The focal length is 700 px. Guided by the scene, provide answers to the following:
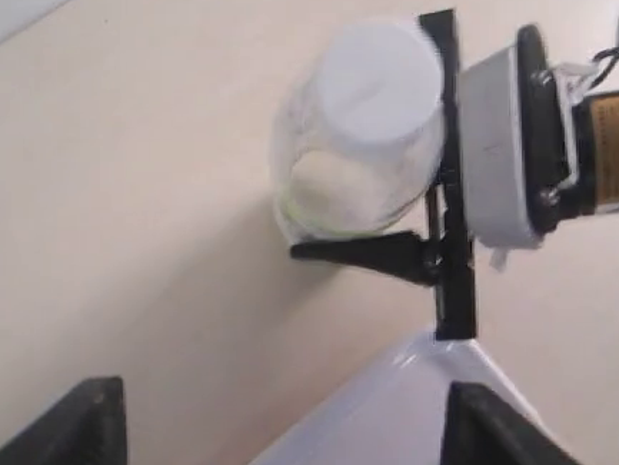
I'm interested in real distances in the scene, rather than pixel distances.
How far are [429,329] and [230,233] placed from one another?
13.1 cm

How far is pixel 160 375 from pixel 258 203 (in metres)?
0.12

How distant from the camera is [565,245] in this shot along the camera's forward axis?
0.45 meters

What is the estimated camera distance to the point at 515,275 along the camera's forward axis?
0.44 meters

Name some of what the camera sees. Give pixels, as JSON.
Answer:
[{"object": "cap", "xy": [378, 77]}]

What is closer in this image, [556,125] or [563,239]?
[556,125]

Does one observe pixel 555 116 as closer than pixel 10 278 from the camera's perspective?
Yes

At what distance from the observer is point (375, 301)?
1.376ft

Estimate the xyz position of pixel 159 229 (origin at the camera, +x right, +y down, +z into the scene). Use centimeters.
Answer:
(-9.0, -0.2, 41.8)

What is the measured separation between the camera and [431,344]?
41.6cm

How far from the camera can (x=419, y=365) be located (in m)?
0.41

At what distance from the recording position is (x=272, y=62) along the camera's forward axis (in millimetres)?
466

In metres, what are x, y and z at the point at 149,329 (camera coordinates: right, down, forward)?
(-0.091, 0.055, 0.397)

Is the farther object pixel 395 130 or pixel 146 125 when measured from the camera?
pixel 146 125

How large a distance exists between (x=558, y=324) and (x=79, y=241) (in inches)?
11.41

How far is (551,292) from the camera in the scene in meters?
0.44

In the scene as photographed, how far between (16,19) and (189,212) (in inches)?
6.64

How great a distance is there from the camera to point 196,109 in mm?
448
